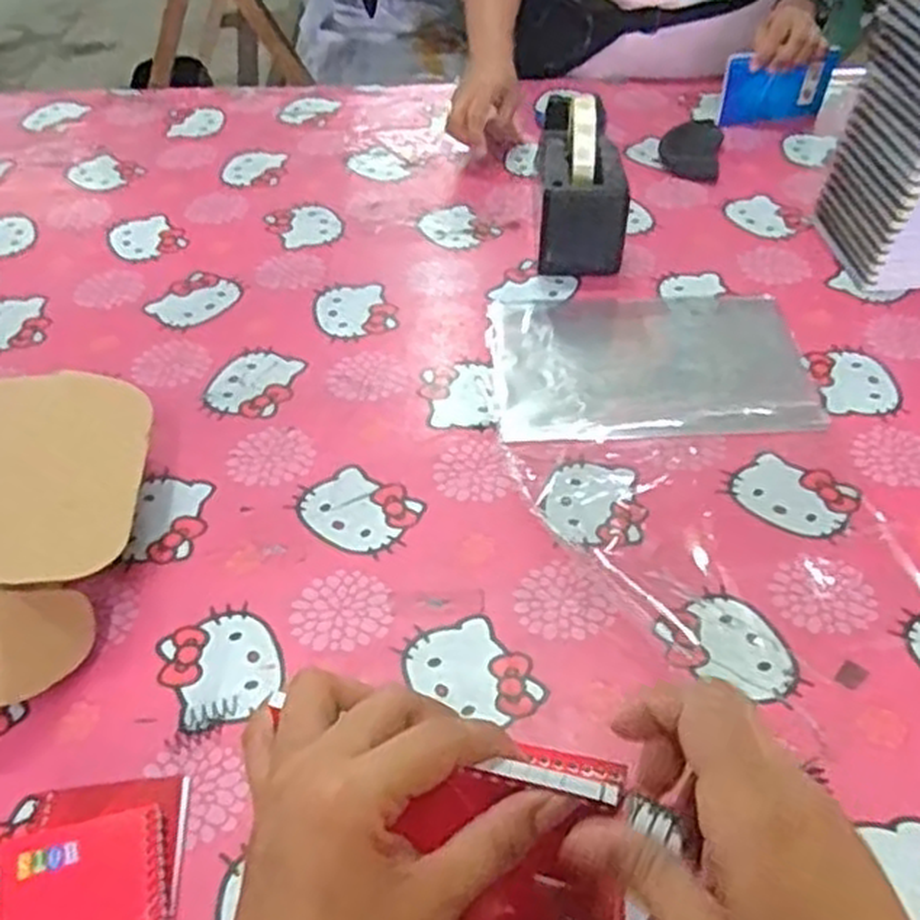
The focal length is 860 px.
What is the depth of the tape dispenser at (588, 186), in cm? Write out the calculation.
Edges: (582, 94), (584, 276)
Physical size ~ 17.9 cm
Size in the image = sqrt((584 - 582)**2 + (276 - 94)**2) = 182 px
Depth = focal length * physical size / size in the image = 860 * 17.9 / 182 = 84.6 cm
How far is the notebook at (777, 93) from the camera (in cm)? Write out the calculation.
Edges: (718, 125), (838, 51)
Physical size ~ 16.5 cm
Size in the image = sqrt((838 - 718)**2 + (125 - 51)**2) = 141 px
Depth = focal length * physical size / size in the image = 860 * 16.5 / 141 = 100.6 cm
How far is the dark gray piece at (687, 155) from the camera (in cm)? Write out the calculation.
Edges: (658, 149), (720, 149)
Physical size ~ 7.0 cm
Size in the image = 720 - 658 = 62 px
Depth = focal length * physical size / size in the image = 860 * 7.0 / 62 = 97.1 cm
